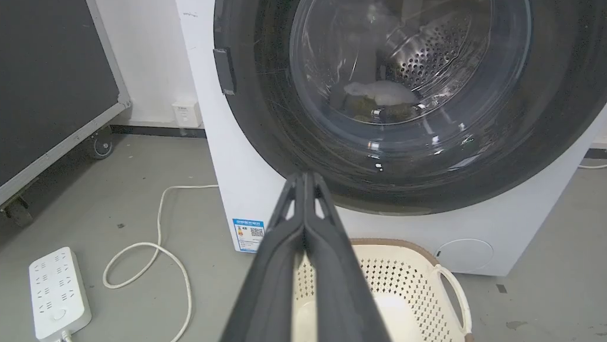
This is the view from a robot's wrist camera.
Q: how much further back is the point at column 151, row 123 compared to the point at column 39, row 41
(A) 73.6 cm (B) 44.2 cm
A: (B) 44.2 cm
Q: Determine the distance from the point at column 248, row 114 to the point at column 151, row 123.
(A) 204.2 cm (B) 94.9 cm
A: (B) 94.9 cm
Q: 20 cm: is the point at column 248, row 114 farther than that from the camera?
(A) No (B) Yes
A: (B) Yes
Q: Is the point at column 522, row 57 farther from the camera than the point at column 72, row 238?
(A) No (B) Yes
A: (A) No
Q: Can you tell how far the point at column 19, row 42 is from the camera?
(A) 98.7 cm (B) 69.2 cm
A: (B) 69.2 cm
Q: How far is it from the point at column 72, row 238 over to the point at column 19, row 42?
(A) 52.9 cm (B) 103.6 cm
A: (A) 52.9 cm
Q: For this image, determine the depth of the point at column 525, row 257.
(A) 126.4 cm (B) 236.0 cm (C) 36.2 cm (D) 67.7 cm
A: (D) 67.7 cm
